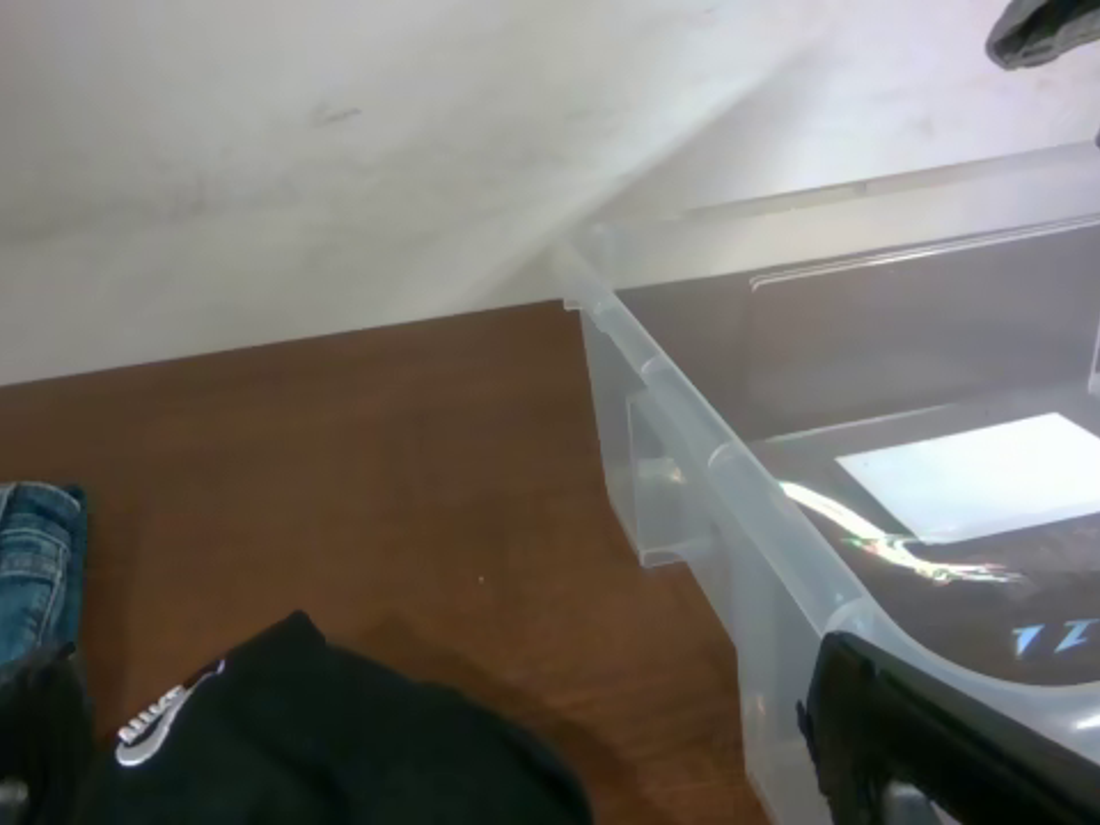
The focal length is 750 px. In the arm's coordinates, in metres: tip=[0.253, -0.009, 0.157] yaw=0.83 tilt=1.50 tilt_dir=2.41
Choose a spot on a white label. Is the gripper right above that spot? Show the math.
White label: pixel (981, 468)
Where the gripper would land: below the picture
Offset right in the picture ≈ 0.235 m
Offset up in the picture ≈ 0.233 m
Picture right, in the arm's axes = (cos(yaw), sin(yaw)) = (cos(0.83), sin(0.83)) = (0.675, 0.738)
Picture up, in the arm's axes = (-sin(yaw), cos(yaw)) = (-0.738, 0.675)
Move = offset right × picture right + offset up × picture up = 0.235 × (0.675, 0.738) + 0.233 × (-0.738, 0.675) = (-0.013, 0.331) m
Goal = tip + move = (0.253, -0.009) + (-0.013, 0.331) = (0.240, 0.322) m
Length of the move = √((-0.013)² + 0.331²) = 0.331 m
Lined up (within 0.02 m)? 0.331 ≥ 0.02, so no
